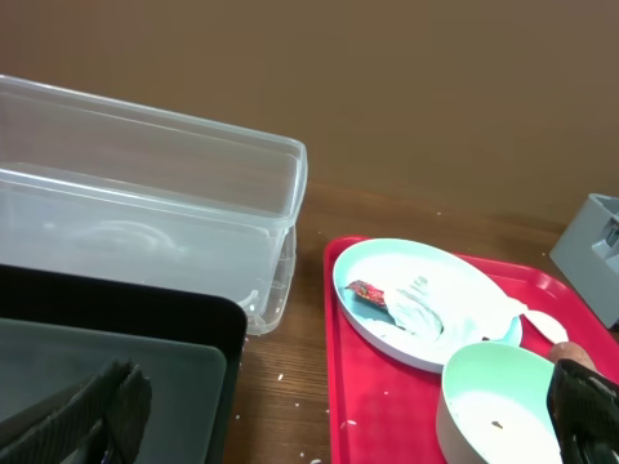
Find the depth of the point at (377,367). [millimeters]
Depth: 325 mm.
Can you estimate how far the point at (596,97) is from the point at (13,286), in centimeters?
Around 68.0 cm, point to point.
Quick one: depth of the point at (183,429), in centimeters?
Looks like 25.6 cm.
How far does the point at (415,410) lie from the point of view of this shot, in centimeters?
Somewhere near 29.8 cm.
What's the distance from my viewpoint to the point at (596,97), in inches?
Its depth is about 21.3 in.
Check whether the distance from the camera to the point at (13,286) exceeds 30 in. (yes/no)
no
